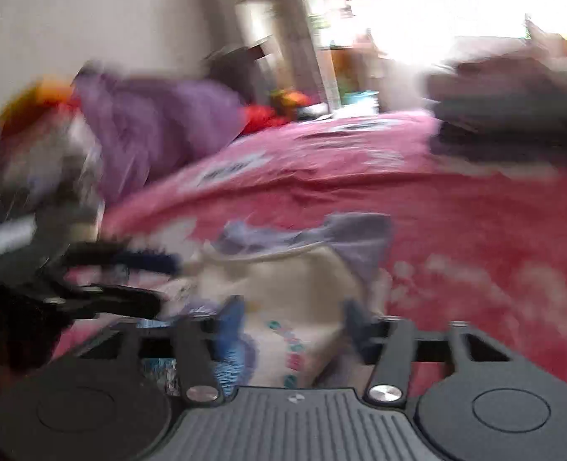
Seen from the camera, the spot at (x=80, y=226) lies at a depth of 52 cm.
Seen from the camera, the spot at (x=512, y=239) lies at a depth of 22 cm.
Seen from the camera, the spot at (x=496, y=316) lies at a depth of 16 cm.
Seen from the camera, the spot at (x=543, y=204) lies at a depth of 25 cm.
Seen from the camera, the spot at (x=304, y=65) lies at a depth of 223 cm.
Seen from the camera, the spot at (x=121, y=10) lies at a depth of 143 cm.
